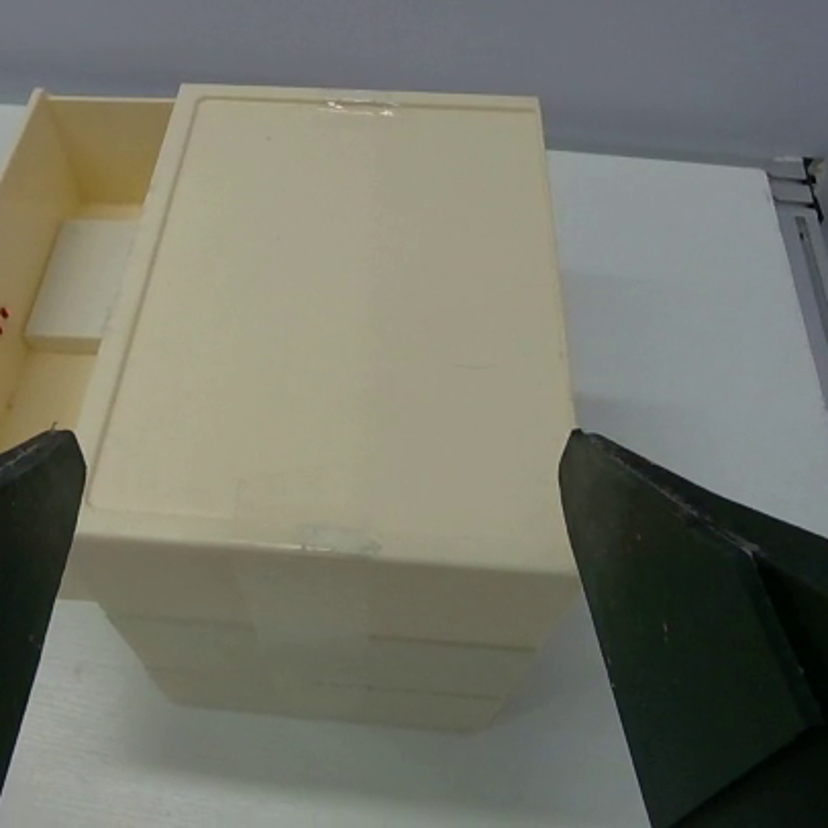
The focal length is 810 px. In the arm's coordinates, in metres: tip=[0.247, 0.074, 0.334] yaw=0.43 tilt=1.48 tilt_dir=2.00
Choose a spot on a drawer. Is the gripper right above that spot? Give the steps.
Drawer: at (47, 321)
Spot straight below the gripper: (333, 752)
Gap right in the picture ≈ -0.127 m
Gap up in the picture ≈ 0.150 m
Picture right, in the arm's axes = (cos(yaw), sin(yaw)) = (cos(0.43), sin(0.43)) = (0.909, 0.417)
Picture up, in the arm's axes = (-sin(yaw), cos(yaw)) = (-0.417, 0.909)
Move = gap right · picture right + gap up · picture up = -0.127 · (0.909, 0.417) + 0.150 · (-0.417, 0.909) = (-0.178, 0.083) m
Target = tip + move = (0.247, 0.074) + (-0.178, 0.083) = (0.069, 0.157) m
Distance to move = √((-0.178)² + 0.083²) = 0.196 m
Lined up (within 0.02 m)? 0.196 ≥ 0.02, so no
